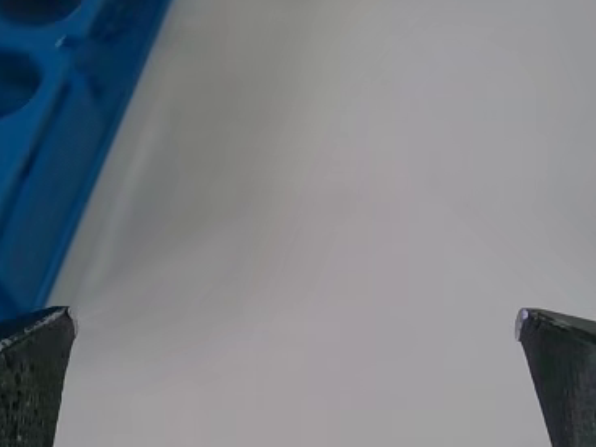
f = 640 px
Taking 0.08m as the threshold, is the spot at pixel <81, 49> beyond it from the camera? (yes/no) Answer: yes
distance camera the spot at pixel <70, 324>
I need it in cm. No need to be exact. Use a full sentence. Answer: From the viewpoint of this photo, the spot at pixel <70, 324> is 9cm away.
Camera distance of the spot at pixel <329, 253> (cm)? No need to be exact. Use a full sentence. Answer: The distance from the camera to the spot at pixel <329, 253> is 20cm.
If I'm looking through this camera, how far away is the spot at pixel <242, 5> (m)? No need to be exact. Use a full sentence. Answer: The spot at pixel <242, 5> appears at a camera distance of 0.26m.
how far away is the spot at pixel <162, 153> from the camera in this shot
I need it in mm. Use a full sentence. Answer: Seen from the camera, the spot at pixel <162, 153> lies at a depth of 218mm.
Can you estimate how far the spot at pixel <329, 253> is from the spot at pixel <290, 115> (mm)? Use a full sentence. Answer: Measured point to point, the spot at pixel <290, 115> and the spot at pixel <329, 253> are 57mm apart.
